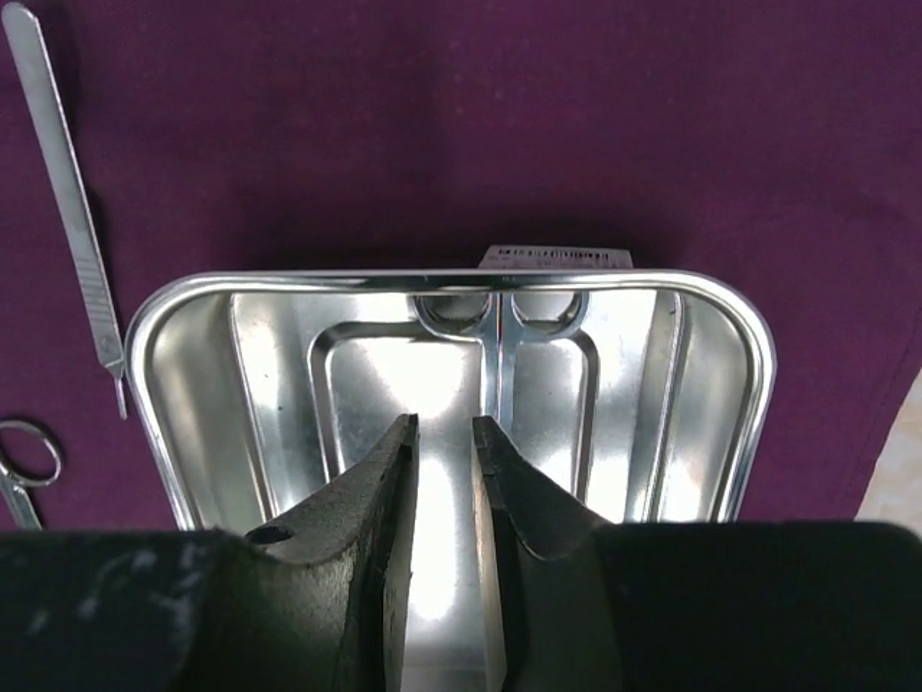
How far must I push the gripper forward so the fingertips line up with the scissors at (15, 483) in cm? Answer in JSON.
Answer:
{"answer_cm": 1.9}
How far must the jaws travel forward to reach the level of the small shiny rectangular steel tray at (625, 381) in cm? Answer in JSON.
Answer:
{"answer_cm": 3.1}
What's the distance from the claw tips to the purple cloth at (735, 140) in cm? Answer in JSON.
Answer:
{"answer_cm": 11.0}
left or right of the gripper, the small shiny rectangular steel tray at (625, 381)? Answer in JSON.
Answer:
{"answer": "right"}
